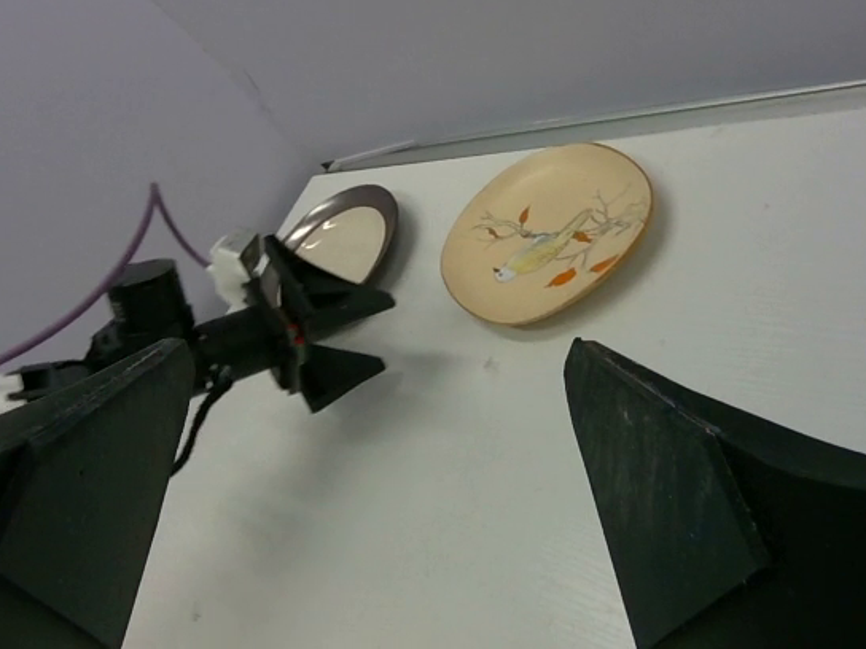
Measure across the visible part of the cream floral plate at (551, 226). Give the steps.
Actual size ≈ 19.4 cm
Edges: (464, 306), (627, 157)
Apparent size = √((627 − 464)² + (306 − 157)²) = 221 px
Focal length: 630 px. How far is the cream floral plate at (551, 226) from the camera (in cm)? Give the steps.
Distance from the camera = focal length × actual size / apparent size = 630 × 19.4 / 221 = 55.3 cm
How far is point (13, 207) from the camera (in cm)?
74.2
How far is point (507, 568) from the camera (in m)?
0.414
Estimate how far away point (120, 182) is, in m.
0.821
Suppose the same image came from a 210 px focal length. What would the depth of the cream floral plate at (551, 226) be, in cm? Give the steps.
Distance from the camera = focal length × actual size / apparent size = 210 × 19.4 / 221 = 18.4 cm
